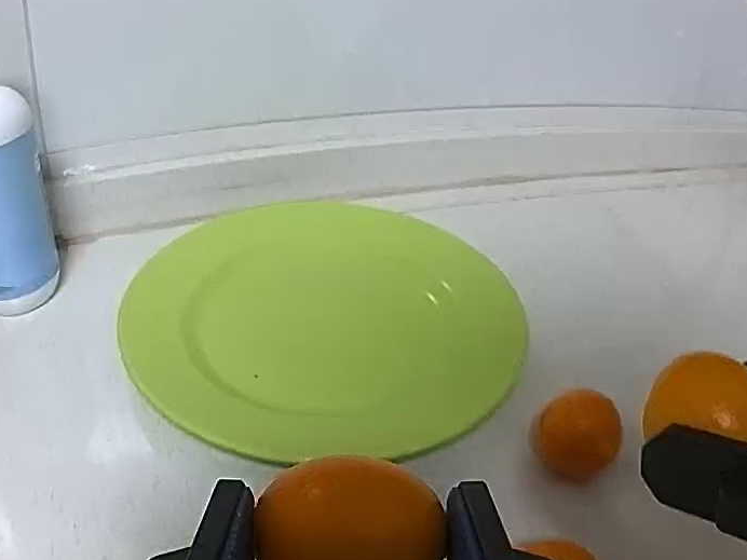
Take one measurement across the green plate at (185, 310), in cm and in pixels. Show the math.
Real span ≈ 21.9 cm
Opposite edges: (117, 339), (527, 324)
Apparent span = √((527 - 117)² + (339 - 324)²) = 410 px
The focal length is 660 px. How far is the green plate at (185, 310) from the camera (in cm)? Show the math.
Distance = focal length × real span / apparent span = 660 × 21.9 / 410 = 35.3 cm
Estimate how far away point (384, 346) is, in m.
0.355
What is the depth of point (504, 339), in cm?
34.7
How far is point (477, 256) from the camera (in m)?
0.403
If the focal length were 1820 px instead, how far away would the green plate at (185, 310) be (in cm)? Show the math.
Distance = focal length × real span / apparent span = 1820 × 21.9 / 410 = 97.2 cm
